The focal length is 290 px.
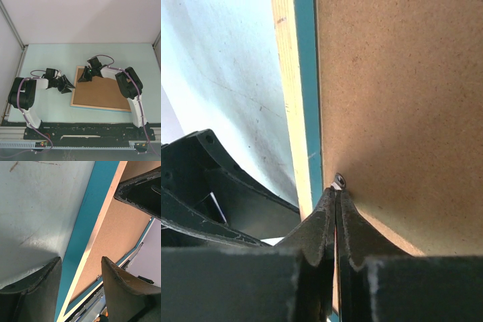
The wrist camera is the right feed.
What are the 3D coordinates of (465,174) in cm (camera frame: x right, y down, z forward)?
(4.3, 0.4, 8.4)

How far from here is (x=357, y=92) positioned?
0.105 m

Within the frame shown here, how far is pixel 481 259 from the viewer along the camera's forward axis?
31 mm

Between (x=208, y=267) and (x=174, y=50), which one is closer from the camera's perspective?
(x=208, y=267)

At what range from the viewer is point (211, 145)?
0.782 ft

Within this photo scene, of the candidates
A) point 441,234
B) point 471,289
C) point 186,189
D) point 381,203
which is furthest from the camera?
point 186,189

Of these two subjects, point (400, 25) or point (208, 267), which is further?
point (400, 25)

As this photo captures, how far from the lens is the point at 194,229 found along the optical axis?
182 millimetres

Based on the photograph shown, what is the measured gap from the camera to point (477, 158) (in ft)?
0.254

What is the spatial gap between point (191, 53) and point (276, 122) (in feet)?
0.472

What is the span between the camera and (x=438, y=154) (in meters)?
0.088

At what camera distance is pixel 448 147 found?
0.275 feet

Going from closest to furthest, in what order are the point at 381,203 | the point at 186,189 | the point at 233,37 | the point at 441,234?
the point at 441,234 < the point at 381,203 < the point at 233,37 < the point at 186,189

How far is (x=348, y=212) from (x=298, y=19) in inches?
2.83

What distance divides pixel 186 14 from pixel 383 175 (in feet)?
0.719

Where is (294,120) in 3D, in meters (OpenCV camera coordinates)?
(-0.013, -0.019, 0.141)

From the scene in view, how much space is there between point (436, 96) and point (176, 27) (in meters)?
0.283

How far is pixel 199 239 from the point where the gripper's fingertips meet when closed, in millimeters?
104

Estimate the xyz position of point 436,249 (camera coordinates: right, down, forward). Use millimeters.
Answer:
(45, 35, 111)

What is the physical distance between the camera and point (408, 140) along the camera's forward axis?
0.096m

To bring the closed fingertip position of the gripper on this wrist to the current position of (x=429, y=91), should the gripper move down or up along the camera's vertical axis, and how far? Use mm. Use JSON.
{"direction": "up", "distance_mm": 37}

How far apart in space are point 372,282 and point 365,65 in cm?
7.9

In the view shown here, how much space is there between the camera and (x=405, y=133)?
0.313 feet

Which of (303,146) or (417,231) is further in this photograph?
(303,146)

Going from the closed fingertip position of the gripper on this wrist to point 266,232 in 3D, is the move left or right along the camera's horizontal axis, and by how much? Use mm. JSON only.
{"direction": "left", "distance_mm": 53}

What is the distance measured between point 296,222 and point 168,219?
0.089 meters

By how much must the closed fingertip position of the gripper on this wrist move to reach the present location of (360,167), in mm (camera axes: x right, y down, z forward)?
(9, -14, -23)
